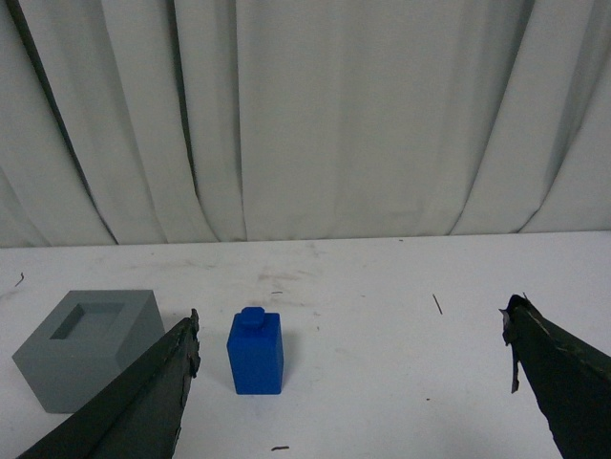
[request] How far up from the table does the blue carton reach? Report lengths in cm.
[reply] 8.9
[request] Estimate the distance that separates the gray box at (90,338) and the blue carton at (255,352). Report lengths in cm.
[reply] 14.8
